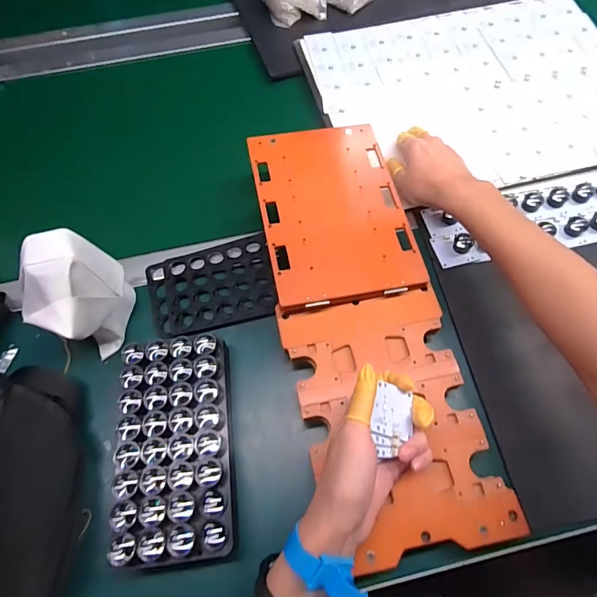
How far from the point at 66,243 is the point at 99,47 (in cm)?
50.6

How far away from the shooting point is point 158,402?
375 millimetres

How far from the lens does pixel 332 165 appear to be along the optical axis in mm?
485

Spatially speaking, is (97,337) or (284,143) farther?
(284,143)

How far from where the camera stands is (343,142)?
0.498 m

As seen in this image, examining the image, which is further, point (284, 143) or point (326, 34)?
point (326, 34)

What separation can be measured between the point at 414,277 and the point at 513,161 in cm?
26.0

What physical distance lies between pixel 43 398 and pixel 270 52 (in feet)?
1.971

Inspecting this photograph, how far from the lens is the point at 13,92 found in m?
0.690

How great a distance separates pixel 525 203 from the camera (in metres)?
0.498

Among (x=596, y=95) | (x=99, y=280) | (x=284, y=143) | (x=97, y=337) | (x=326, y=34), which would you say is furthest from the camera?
(x=326, y=34)

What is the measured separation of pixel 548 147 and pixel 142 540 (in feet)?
2.144

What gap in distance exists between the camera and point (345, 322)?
0.421 metres

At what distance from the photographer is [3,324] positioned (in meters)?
0.465

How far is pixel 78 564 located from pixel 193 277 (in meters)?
0.293

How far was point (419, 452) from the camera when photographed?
0.329 metres

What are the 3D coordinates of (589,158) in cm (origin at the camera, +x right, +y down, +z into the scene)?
(38.5, -18.6, 53.4)

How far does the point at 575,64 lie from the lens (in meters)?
0.621

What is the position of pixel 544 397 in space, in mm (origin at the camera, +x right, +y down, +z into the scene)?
(256, 103, 420)

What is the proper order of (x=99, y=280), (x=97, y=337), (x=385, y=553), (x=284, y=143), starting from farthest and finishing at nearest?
(x=284, y=143), (x=97, y=337), (x=99, y=280), (x=385, y=553)

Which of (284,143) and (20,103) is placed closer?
(284,143)

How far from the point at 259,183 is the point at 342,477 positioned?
32.8 cm

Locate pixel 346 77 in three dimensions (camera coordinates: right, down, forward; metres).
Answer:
(0.075, -0.341, 0.623)
